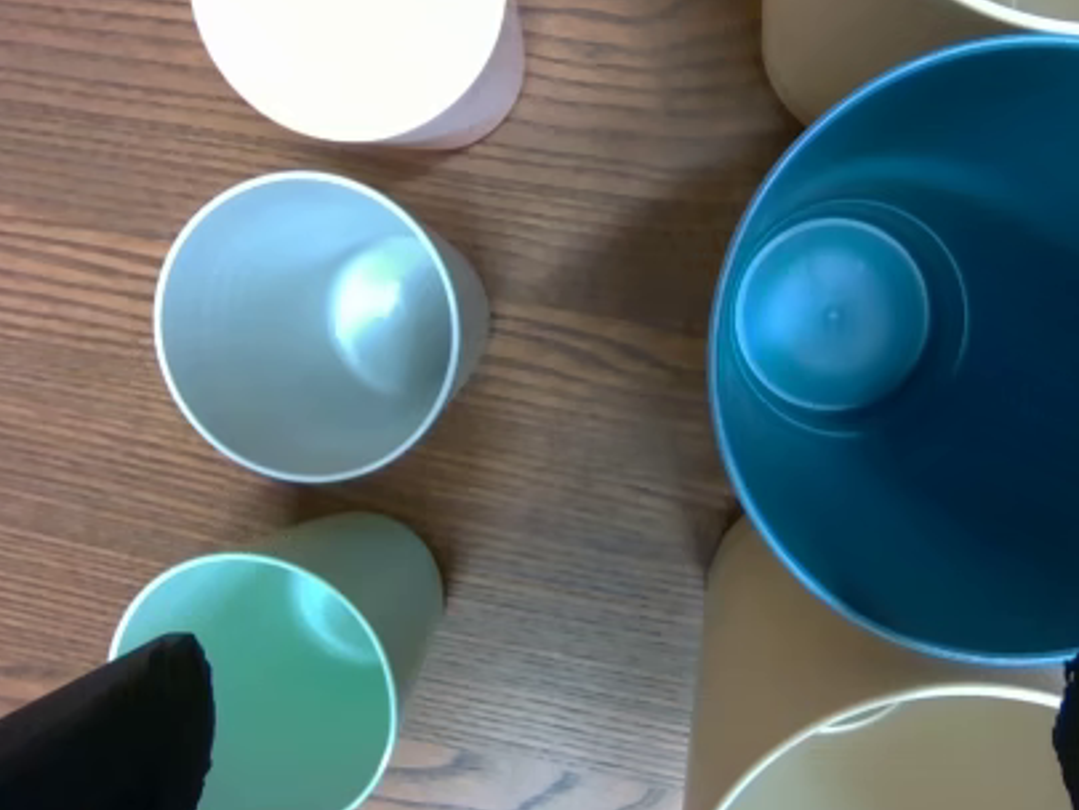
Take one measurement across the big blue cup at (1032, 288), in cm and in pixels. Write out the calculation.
Physical size ≈ 8.8 cm
Edge pixels: (1032, 38), (1032, 662)
Size in the image = 662 - 38 = 624 px
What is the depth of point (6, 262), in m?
0.301
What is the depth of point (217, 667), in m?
0.257
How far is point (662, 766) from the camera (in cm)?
30.5
